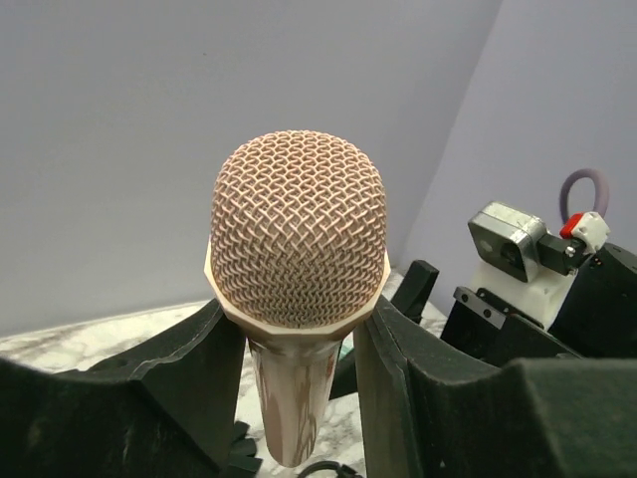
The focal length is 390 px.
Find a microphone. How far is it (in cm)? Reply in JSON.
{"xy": [297, 268], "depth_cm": 8.7}
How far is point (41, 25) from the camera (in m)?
0.471
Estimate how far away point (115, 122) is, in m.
0.573
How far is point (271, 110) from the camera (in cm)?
69.1
